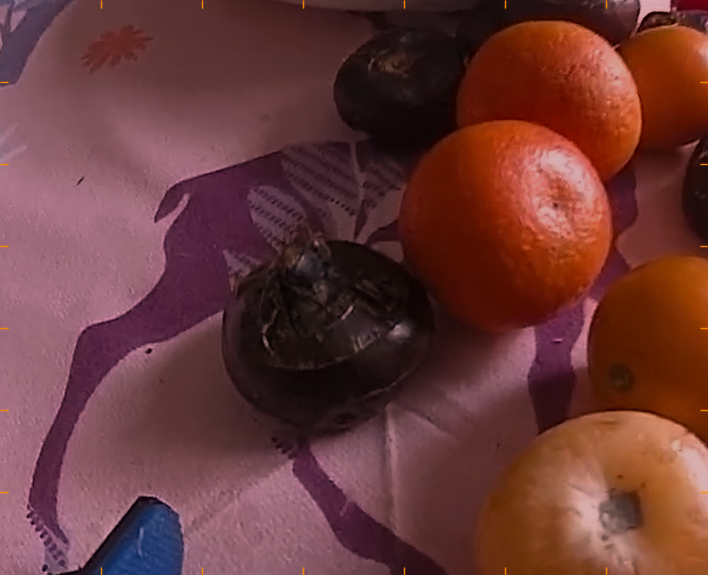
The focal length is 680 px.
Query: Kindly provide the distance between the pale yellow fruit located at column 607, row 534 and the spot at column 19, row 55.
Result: ~31.1 cm
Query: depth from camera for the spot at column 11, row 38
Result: ~29.6 cm
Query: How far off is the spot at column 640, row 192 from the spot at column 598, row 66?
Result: ~4.5 cm
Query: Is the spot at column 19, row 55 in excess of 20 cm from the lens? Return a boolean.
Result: true
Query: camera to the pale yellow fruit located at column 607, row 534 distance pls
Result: ~8.9 cm
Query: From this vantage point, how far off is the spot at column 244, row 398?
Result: ~13.9 cm
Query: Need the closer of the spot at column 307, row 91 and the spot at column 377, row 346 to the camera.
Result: the spot at column 377, row 346
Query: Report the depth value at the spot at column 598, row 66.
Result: ~14.7 cm
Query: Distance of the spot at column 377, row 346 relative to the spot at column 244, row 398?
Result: ~3.1 cm
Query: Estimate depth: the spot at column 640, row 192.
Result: ~17.6 cm
